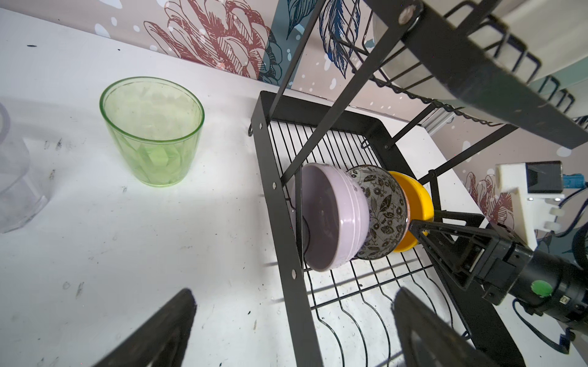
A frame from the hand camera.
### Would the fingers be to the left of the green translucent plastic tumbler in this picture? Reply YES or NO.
NO

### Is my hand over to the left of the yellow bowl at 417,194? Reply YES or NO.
YES

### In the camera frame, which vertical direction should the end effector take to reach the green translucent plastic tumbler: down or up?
up

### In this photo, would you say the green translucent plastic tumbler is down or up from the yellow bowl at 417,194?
up

